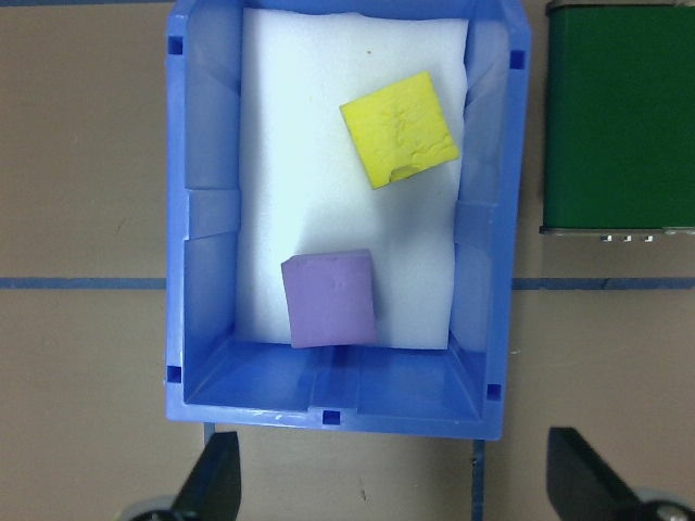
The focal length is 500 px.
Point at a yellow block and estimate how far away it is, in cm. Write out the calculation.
Location: (399, 129)
Edges: (355, 149), (442, 113)
Span in the image = √((442 − 355)² + (149 − 113)²) = 94 px
Real span ≈ 6.1 cm
Distance = focal length × real span / span in the image = 500 × 6.1 / 94 = 32.4 cm
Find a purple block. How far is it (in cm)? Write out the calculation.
Location: (328, 299)
Edges: (326, 253), (332, 344)
Span in the image = √((332 − 326)² + (344 − 253)²) = 91 px
Real span ≈ 6.3 cm
Distance = focal length × real span / span in the image = 500 × 6.3 / 91 = 34.6 cm
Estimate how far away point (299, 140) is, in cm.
38.3
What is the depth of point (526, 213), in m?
0.414
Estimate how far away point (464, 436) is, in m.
0.294
